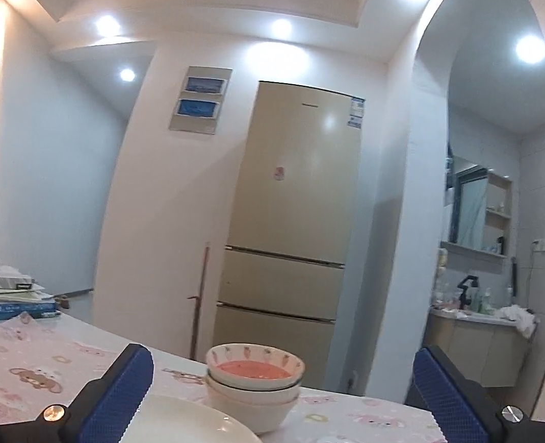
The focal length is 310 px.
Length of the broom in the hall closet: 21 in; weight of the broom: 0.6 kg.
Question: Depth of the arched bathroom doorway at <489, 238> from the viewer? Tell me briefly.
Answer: Maybe 1.82 m.

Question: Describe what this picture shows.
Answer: Seen from between two dark gripper fingers, a table with a patterned cloth holds stacked bowls and a white plate, with a tall beige fridge and an opening to a washroom area behind it.

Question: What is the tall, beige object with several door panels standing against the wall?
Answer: A refrigerator

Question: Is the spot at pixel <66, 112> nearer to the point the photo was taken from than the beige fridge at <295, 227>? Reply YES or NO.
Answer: NO

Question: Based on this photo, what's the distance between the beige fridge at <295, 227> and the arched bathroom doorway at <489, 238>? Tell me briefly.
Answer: About 1.50 m.

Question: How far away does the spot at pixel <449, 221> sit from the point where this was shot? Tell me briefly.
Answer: Close to 1.83 m.

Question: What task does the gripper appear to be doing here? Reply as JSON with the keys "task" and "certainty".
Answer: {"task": "handling dishes on a table, possibly moving the stacked bowls or the plate", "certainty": "low"}

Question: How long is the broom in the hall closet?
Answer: 21 in

